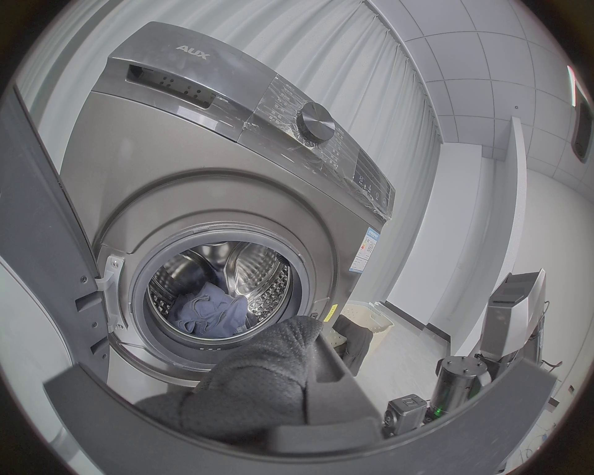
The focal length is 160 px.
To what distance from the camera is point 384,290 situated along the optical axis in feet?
6.762

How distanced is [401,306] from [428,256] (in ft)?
2.726

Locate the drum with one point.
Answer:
[260, 271]

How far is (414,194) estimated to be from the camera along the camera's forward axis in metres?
1.663

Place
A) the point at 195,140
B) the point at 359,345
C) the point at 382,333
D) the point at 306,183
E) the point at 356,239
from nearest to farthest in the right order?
the point at 195,140
the point at 306,183
the point at 356,239
the point at 359,345
the point at 382,333

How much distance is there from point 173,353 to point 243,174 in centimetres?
33.5

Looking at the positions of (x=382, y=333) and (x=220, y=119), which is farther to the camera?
(x=382, y=333)

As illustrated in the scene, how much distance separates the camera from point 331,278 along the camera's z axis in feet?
1.133

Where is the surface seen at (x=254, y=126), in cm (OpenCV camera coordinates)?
(-5.0, -13.2, 16.5)

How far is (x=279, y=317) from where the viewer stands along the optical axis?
1.217 ft

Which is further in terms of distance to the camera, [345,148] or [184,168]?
[345,148]

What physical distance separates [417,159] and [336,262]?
6.594ft

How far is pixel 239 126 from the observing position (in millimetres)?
158

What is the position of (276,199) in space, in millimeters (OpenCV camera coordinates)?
(-29, -54, 225)

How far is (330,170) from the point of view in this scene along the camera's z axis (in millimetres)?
236

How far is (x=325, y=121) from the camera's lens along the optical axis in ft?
0.644

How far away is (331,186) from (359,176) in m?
0.072

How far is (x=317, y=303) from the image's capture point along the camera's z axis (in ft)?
1.156
